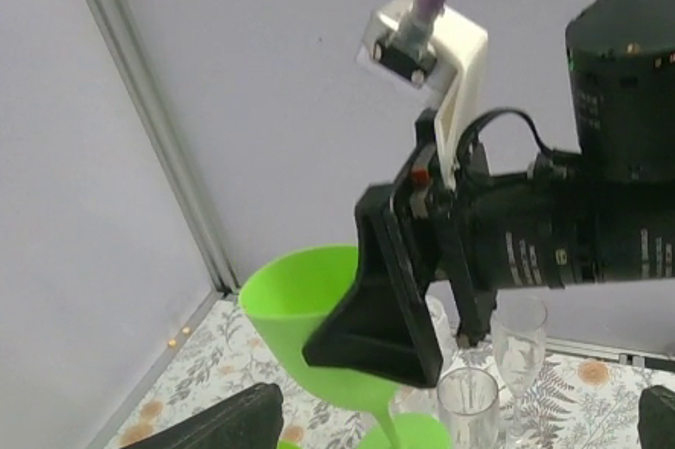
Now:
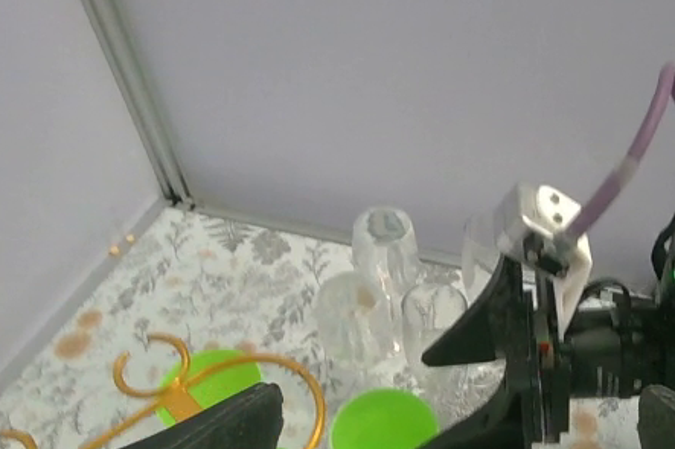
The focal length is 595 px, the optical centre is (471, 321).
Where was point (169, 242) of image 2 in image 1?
[221, 333]
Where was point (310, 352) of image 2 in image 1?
[354, 433]
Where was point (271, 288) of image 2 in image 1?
hidden
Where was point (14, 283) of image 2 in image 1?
[85, 381]
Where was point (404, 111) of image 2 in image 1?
hidden
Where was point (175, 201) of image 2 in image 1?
[226, 293]
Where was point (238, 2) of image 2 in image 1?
[279, 116]
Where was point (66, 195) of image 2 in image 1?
[129, 297]
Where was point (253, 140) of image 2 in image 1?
[295, 234]
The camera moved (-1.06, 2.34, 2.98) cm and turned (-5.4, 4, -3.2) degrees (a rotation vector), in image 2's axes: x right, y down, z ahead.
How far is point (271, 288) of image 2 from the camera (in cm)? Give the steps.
In image 1: hidden, so can't triangulate
Depth by eye: about 76.5 cm
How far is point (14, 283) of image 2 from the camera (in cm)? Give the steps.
In image 1: (85, 381)
Lens distortion: too large to triangulate
Depth by eye: about 67.4 cm
